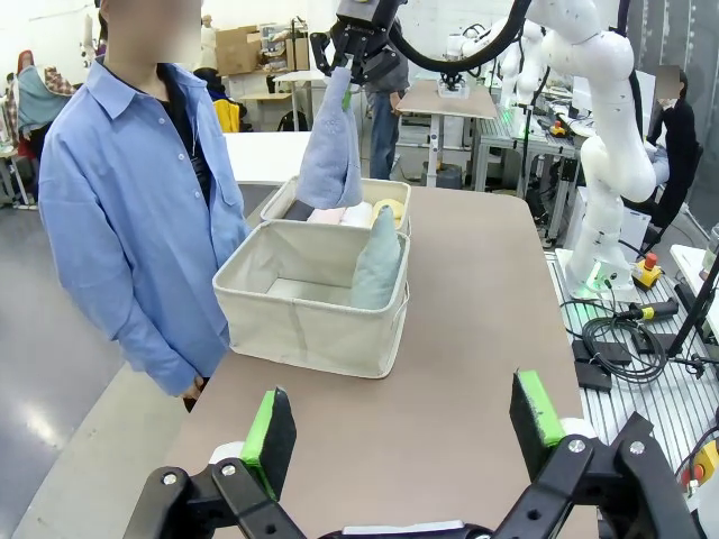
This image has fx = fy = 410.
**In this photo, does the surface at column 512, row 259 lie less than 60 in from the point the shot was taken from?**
Yes.

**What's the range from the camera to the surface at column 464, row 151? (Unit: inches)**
125.3

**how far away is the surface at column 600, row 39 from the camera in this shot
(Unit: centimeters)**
57.4

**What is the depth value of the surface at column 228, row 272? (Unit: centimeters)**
64.7

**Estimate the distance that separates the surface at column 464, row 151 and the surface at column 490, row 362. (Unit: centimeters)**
287.6

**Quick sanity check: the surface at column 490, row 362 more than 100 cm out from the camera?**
No.

